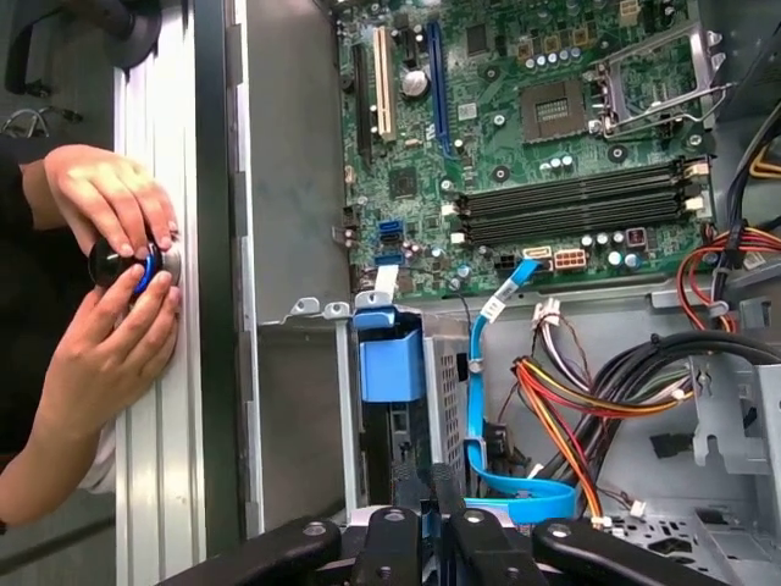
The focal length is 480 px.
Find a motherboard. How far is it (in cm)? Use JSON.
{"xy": [516, 128], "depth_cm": 33.7}
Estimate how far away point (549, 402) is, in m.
0.265
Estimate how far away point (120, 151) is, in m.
0.494
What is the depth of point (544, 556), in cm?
10.2
